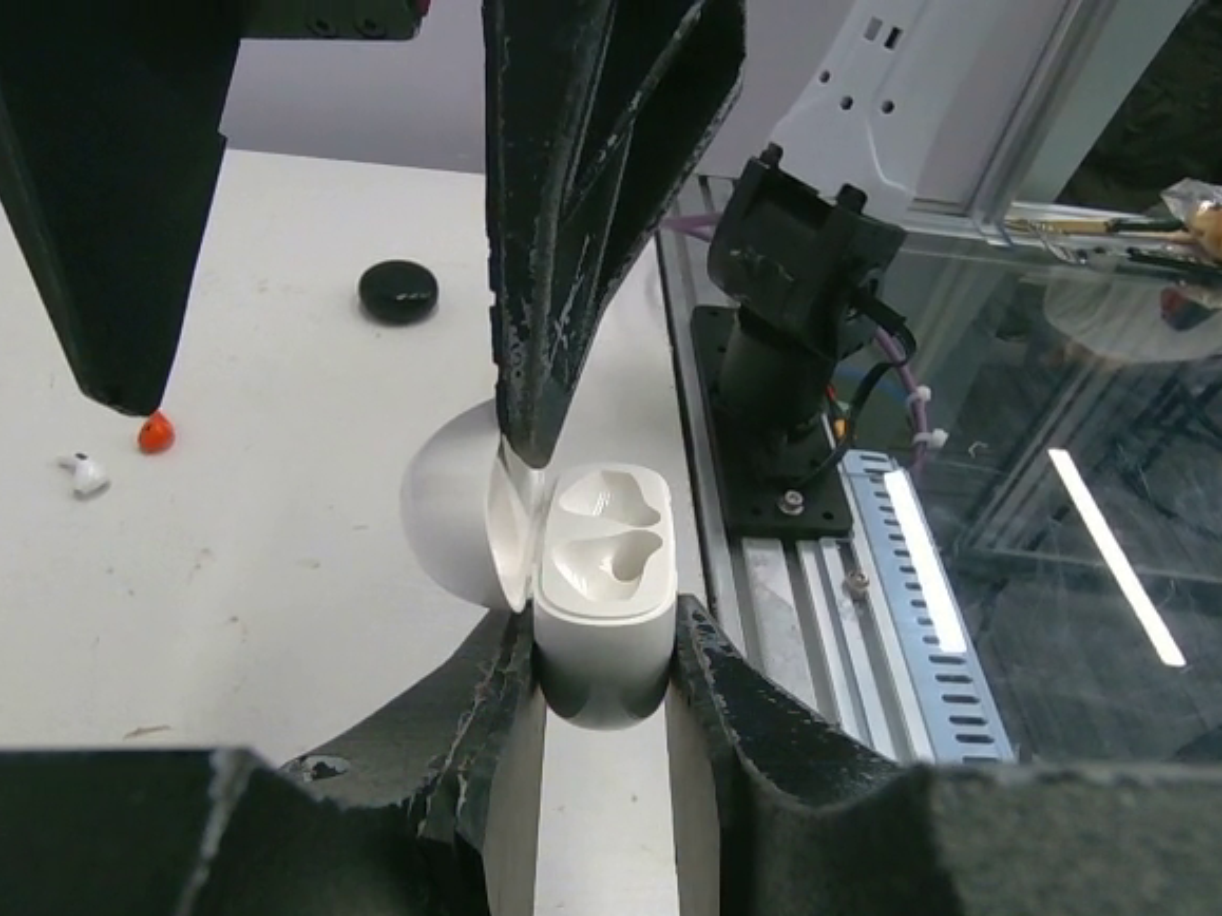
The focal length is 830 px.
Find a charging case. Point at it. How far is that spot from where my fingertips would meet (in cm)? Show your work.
Where the fingertips would meet: at (607, 615), depth ≈ 14.9 cm
Charging case: at (579, 547), depth ≈ 12.0 cm
Ahead = object depth - fingertip depth = 12.0 - 14.9 = -2.9 cm
Right of the fingertips ≈ -0.4 cm
Down from the fingertips ≈ -1.3 cm
Distance = √(ahead² + right² + down²) = √((-2.9)² + (-0.4)² + (-1.3)²) = 3.2 cm
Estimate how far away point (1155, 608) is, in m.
0.441
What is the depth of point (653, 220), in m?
0.135
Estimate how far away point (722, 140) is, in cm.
69.4
